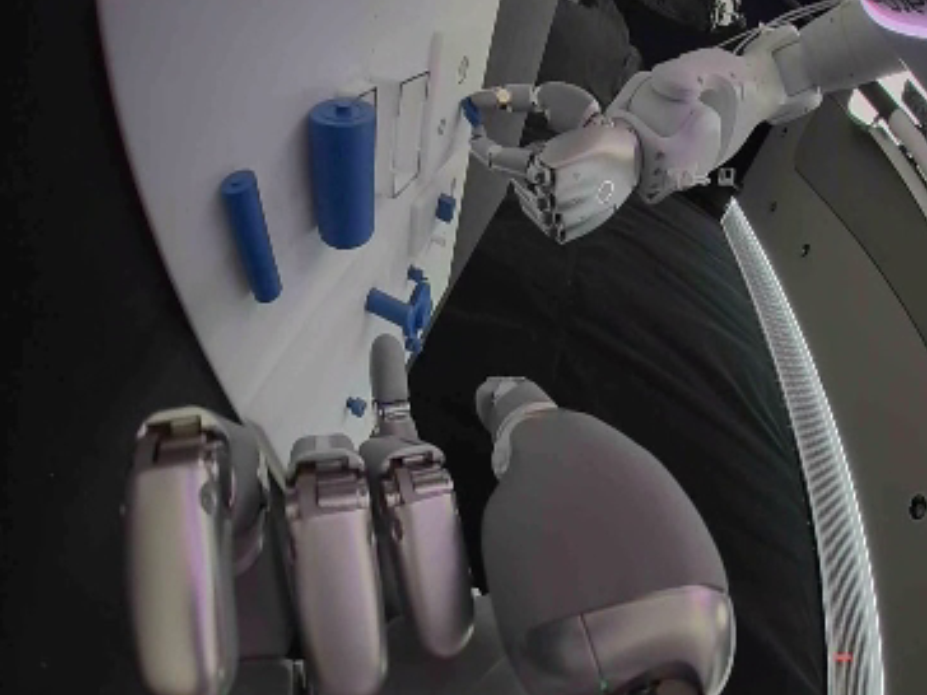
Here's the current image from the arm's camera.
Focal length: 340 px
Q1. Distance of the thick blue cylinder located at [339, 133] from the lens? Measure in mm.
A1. 128

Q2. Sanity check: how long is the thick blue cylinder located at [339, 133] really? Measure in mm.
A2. 61

